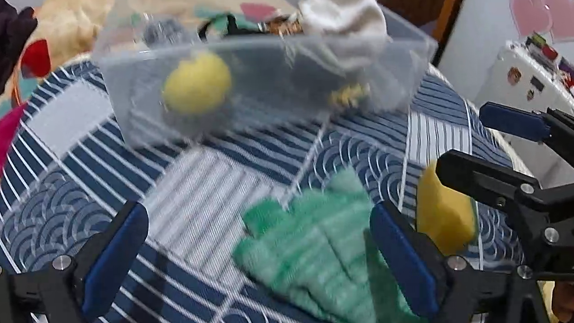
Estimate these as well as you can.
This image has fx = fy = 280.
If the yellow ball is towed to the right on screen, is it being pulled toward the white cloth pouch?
yes

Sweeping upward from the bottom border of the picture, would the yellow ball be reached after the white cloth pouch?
no

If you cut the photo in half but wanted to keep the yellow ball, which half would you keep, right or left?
left

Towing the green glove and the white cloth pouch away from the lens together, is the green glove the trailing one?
yes

